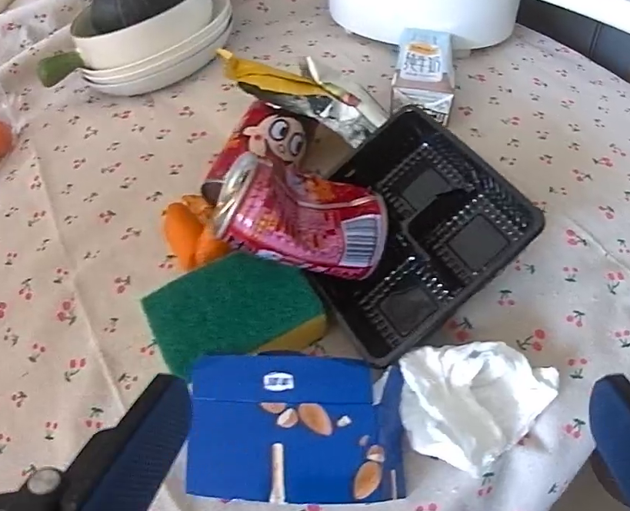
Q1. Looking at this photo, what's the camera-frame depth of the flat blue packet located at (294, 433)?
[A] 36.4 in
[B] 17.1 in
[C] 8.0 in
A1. C

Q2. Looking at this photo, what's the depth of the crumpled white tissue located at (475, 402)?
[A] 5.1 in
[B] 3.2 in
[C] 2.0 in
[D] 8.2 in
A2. D

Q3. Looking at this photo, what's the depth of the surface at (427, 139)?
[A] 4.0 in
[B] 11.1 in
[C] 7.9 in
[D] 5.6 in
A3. B

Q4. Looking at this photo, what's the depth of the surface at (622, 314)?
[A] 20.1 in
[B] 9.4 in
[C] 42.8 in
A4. B

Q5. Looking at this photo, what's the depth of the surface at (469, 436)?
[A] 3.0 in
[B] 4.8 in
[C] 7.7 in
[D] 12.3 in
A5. C

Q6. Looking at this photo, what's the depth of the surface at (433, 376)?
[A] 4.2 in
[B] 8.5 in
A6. B

